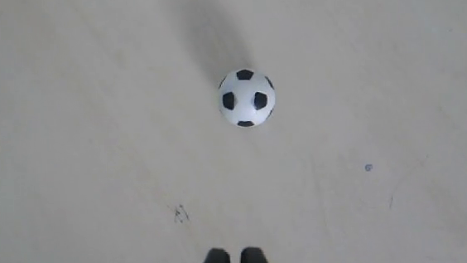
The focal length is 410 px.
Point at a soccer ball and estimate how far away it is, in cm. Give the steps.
Position in the image: (247, 96)
Endpoints: (245, 69), (248, 126)
Span in the image = √((248 - 245)² + (126 - 69)²) = 57 px
Physical span ≈ 3.3 cm
Depth = focal length × physical span / span in the image = 410 × 3.3 / 57 = 23.7 cm
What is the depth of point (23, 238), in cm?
29.0
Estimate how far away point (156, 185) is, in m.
0.27
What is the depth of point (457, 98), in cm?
24.4
